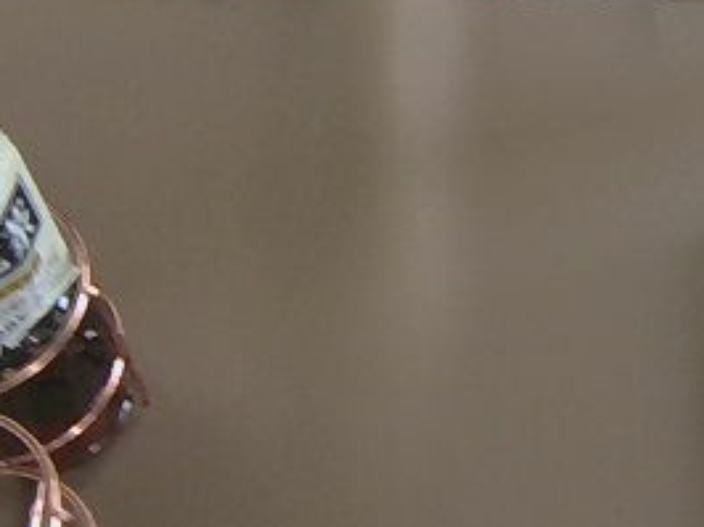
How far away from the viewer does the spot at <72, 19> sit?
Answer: 26.1 inches
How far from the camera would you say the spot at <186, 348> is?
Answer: 22.2 inches
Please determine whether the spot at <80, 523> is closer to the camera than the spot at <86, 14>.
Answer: Yes
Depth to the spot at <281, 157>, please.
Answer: 24.1 inches
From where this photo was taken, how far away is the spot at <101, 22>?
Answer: 26.1 inches
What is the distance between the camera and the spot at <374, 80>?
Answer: 24.9 inches
